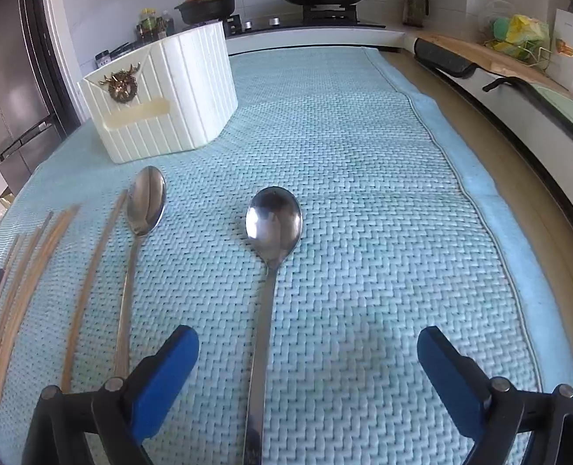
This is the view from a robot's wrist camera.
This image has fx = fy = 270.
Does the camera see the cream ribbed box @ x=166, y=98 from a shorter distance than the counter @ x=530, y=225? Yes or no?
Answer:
no
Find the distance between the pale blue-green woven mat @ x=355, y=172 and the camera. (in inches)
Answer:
Measured from the camera, the pale blue-green woven mat @ x=355, y=172 is 8.2in away.
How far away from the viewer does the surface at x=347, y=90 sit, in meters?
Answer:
The depth of the surface at x=347, y=90 is 0.340m.
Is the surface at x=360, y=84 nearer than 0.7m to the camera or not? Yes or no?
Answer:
yes
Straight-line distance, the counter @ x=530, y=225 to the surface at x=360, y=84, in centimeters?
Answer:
The segment joining the counter @ x=530, y=225 and the surface at x=360, y=84 has a length of 31.5cm.
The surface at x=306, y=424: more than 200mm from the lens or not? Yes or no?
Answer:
no
